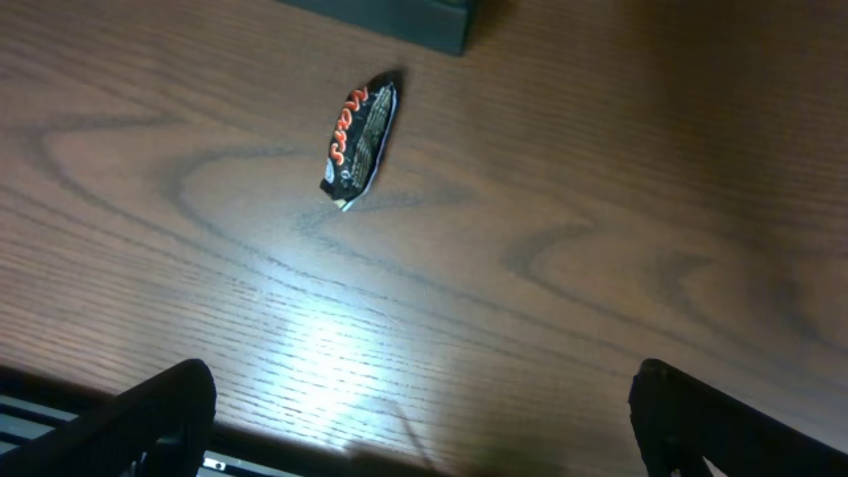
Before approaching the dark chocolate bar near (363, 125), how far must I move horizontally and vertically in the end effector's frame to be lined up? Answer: 3.4 cm left / 2.7 cm up.
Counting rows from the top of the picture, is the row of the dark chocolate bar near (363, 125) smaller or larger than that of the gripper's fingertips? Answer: Smaller.
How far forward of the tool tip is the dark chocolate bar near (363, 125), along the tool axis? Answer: 18.0 cm.
